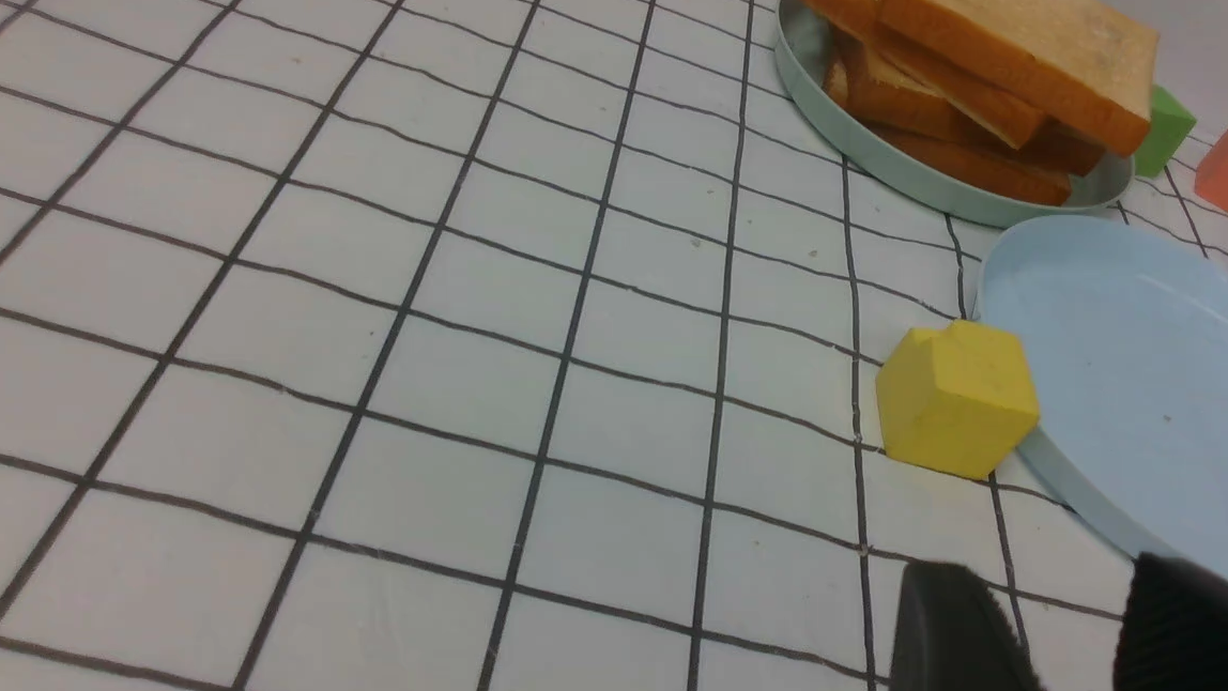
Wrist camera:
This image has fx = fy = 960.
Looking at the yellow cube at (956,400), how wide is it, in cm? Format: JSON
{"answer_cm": 4.7}
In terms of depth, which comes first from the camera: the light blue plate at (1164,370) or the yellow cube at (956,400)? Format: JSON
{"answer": "yellow cube"}
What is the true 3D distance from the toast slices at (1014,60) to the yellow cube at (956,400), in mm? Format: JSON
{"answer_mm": 168}
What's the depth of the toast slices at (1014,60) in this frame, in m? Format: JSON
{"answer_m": 0.377}
